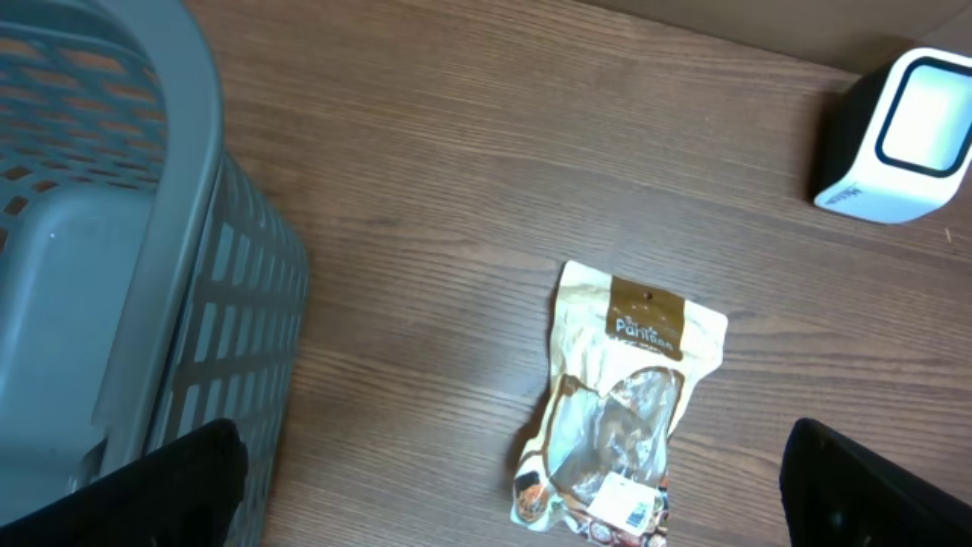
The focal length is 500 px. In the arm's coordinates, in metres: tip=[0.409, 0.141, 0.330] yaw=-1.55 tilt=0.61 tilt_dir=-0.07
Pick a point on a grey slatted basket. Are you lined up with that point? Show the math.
Grey slatted basket: pixel (154, 257)
Going straight down, the gripper lands at: (463, 371)
Error right in the image ≈ -0.101 m
Error up in the image ≈ 0.047 m
Image right, in the arm's axes = (cos(yaw), sin(yaw)) = (cos(-1.55), sin(-1.55)) = (0.021, -1.000)
Image up, in the arm's axes = (-sin(yaw), cos(yaw)) = (1.000, 0.021)
Move = error right · image right + error up · image up = -0.101 · (0.021, -1.000) + 0.047 · (1.000, 0.021) = (0.045, 0.102) m
New position = tip + move = (0.409, 0.141) + (0.045, 0.102) = (0.454, 0.243) m
Distance to move = √(0.045² + 0.102²) = 0.111 m
Lined up (within 0.02 m)? 0.111 ≥ 0.02, so no
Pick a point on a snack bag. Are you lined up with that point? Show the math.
Snack bag: pixel (635, 339)
Going straight down, the gripper lands at: (463, 371)
Error right in the image ≈ 0.143 m
Error up in the image ≈ 0.028 m
Image right, in the arm's axes = (cos(yaw), sin(yaw)) = (cos(-1.55), sin(-1.55)) = (0.021, -1.000)
Image up, in the arm's axes = (-sin(yaw), cos(yaw)) = (1.000, 0.021)
Move = error right · image right + error up · image up = 0.143 · (0.021, -1.000) + 0.028 · (1.000, 0.021) = (0.031, -0.142) m
New position = tip + move = (0.409, 0.141) + (0.031, -0.142) = (0.440, -0.001) m
Distance to move = √(0.031² + (-0.142)²) = 0.145 m
Lined up (within 0.02 m)? 0.145 ≥ 0.02, so no
